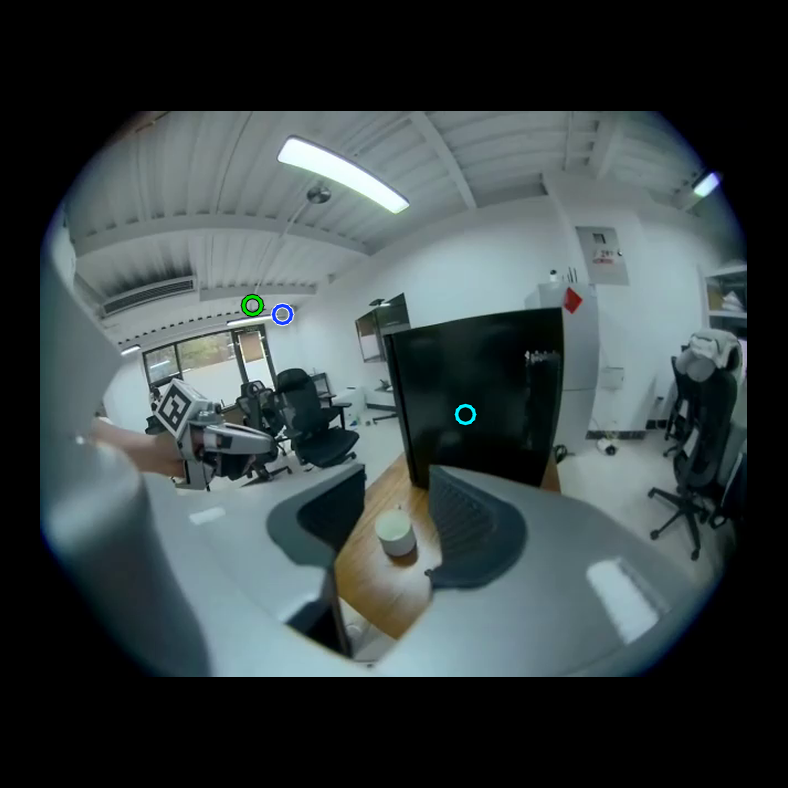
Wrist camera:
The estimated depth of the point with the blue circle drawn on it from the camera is 4.22 m.
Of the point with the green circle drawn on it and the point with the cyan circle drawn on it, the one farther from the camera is the point with the green circle drawn on it.
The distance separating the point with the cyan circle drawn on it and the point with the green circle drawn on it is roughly 4.67 m.
